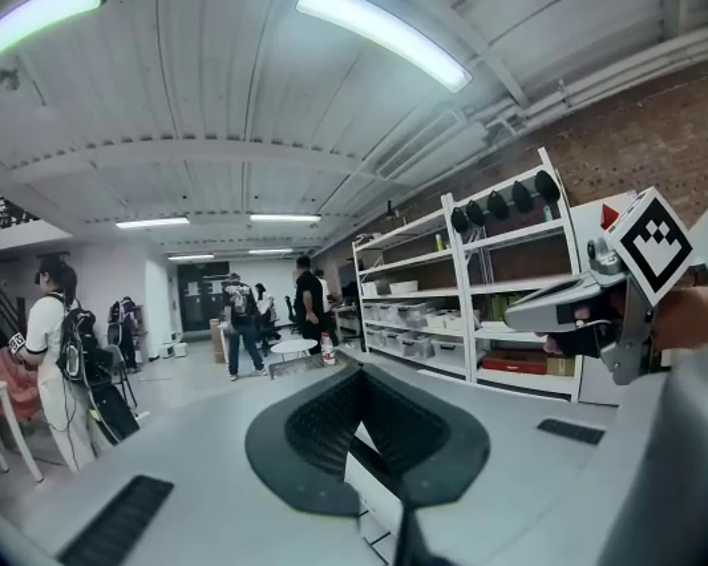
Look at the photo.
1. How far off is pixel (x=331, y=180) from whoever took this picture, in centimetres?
About 289.5 cm.
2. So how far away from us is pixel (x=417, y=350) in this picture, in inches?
About 92.8 in.
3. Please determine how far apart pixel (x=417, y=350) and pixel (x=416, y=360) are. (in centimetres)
About 15.6 cm.
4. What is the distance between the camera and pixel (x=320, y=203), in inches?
About 146.9 in.
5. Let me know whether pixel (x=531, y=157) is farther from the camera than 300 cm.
No.
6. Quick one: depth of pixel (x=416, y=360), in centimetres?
About 239.0 cm.
